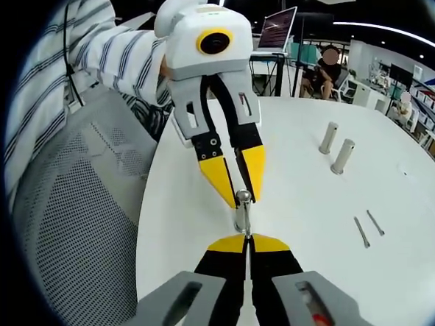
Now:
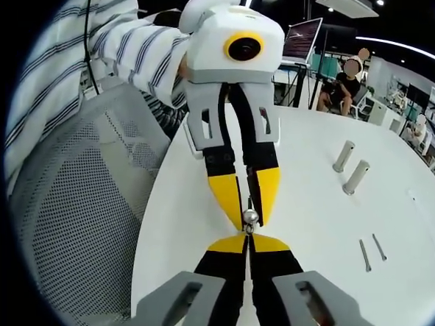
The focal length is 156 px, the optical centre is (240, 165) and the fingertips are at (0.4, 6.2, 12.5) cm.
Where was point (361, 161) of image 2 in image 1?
[346, 140]
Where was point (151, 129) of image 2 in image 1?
[137, 135]
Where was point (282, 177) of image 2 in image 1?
[267, 154]
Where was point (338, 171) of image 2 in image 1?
[324, 153]
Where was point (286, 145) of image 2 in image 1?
[270, 134]
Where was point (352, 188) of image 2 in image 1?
[340, 168]
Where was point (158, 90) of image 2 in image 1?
[143, 91]
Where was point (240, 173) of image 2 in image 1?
[228, 155]
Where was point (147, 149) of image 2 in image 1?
[136, 155]
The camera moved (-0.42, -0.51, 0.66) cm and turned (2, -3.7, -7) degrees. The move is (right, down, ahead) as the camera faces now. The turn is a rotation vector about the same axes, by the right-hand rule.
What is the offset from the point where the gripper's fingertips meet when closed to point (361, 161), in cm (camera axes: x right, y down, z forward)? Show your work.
Match in image 1: (346, 140)
Lens distortion: too large to triangulate
Estimated depth: about 19.5 cm
Right of the camera: about 19.5 cm
Down from the camera: about -0.7 cm
From the fingertips = (right, down, depth) - fingertips = (19.5, -0.7, 19.5) - (0.4, 6.2, 12.5) = (19.1, -6.9, 7.0) cm
Would closing now pinch that exact spot? no
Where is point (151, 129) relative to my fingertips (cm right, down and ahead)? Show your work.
Match in image 1: (137, 135)
Lens distortion: too large to triangulate
Estimated depth: about 27.0 cm
Right of the camera: about -18.0 cm
Down from the camera: about -7.3 cm
From the fingertips = (right, down, depth) - fingertips = (-18.0, -7.3, 27.0) - (0.4, 6.2, 12.5) = (-18.4, -13.5, 14.5) cm
Would closing now pinch that exact spot? no
